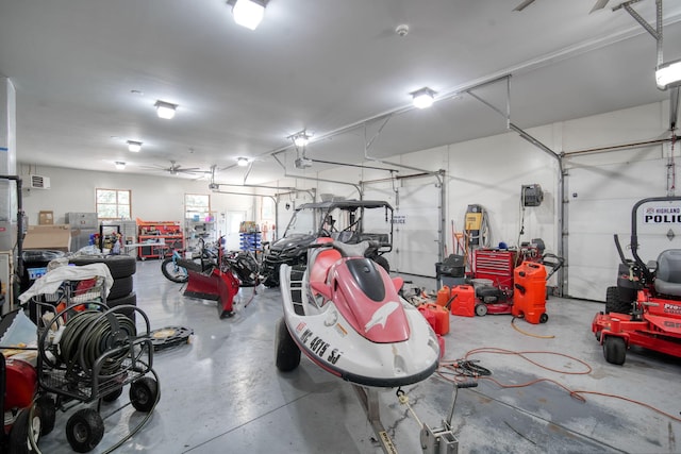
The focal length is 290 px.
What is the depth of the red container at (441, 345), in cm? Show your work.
Edge pixels: (439, 335), (442, 358)
True size ≈ 24.2 cm
Size in the image = √((442 − 439)² + (358 − 335)²) = 23 px
Distance = focal length × true size / size in the image = 290 × 24.2 / 23 = 305.1 cm
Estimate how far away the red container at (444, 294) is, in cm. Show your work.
Edge pixels: (444, 285), (444, 306)
True size ≈ 32.5 cm
Size in the image = 306 − 285 = 21 px
Distance = focal length × true size / size in the image = 290 × 32.5 / 21 = 448.8 cm
